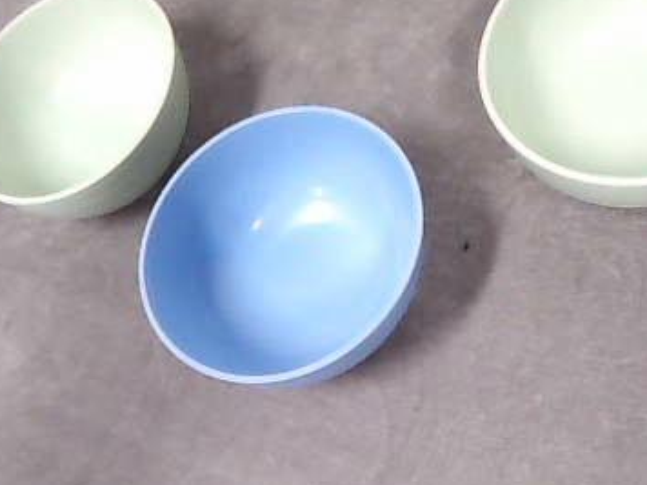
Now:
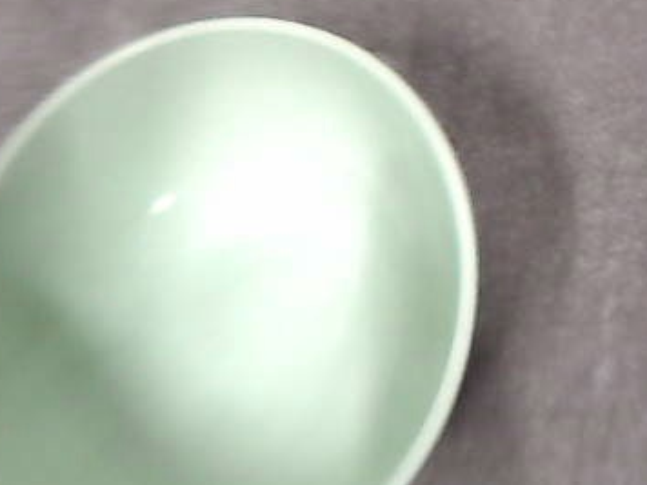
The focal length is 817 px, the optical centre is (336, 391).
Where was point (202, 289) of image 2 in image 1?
[604, 78]
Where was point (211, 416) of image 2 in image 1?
[583, 150]
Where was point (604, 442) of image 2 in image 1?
out of view
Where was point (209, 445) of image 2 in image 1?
[576, 166]
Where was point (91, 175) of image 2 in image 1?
out of view
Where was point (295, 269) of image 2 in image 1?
out of view
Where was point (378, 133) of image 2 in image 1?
out of view
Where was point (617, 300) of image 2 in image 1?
out of view
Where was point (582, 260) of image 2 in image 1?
out of view
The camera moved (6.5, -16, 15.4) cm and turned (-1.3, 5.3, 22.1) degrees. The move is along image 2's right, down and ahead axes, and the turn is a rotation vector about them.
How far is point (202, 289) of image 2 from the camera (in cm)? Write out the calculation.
Match in image 1: (604, 78)
Lens distortion: small
Corrected for the turn = (604, 78) rotated by (1.3, -5.3, -22.1) degrees = (388, 0)
Shift in y = 0 - 289 = -289 px
Pixels from centre = 0 - 391 = -391 px
Depth = (focal length * move down - pixels from centre * move ahead) / shift = (817 * (-16) - (-391) * 15.4) / (-289) = (-13072 - (-6021.4)) / (-289) = -7050.6 / (-289) = 24.4 cm
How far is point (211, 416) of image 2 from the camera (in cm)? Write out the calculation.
Match in image 1: (583, 150)
Lens distortion: small
Corrected for the turn = (583, 150) rotated by (1.3, -5.3, -22.1) degrees = (396, 74)
Shift in y = 74 - 416 = -342 px
Pixels from centre = 74 - 391 = -317 px
Depth = (focal length * move down - pixels from centre * move ahead) / shift = (817 * (-16) - (-317) * 15.4) / (-342) = (-13072 - (-4881.8)) / (-342) = -8190.2 / (-342) = 23.9 cm
